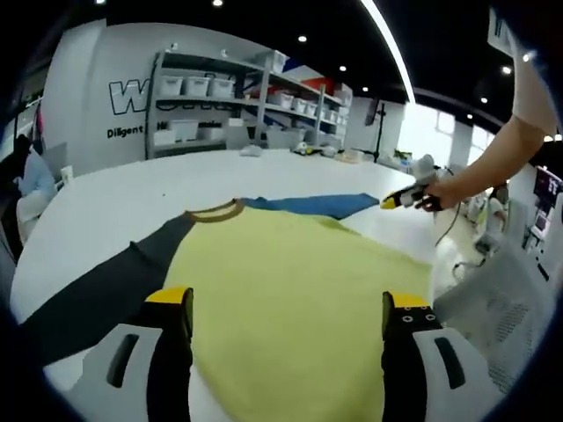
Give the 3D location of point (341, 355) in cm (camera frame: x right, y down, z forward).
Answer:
(5.6, 14.3, 13.6)

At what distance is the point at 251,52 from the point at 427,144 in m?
5.06

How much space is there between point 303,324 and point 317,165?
2.983 feet

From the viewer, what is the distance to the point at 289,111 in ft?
9.17

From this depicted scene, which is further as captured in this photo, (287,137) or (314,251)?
(287,137)

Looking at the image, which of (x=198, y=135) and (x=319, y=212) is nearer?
(x=319, y=212)

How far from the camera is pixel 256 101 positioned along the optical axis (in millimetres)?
2259

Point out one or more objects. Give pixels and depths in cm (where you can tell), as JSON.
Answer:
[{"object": "dark sleeve", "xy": [97, 290]}, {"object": "white counter", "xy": [97, 207]}, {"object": "shirt", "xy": [290, 299], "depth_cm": 20.2}]

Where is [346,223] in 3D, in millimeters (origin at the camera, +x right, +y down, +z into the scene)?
(136, 30, 402)

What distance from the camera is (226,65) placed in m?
1.86

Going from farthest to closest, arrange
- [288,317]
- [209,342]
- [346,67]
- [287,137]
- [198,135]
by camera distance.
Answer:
[346,67] → [198,135] → [287,137] → [288,317] → [209,342]

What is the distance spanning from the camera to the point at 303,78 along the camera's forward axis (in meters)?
3.51

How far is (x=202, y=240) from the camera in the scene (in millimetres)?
275

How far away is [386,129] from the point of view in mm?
4805

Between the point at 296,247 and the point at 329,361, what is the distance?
0.19m

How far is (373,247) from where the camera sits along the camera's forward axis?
0.32 m

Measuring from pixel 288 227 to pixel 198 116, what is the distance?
2711 mm

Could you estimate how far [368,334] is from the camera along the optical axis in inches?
6.24
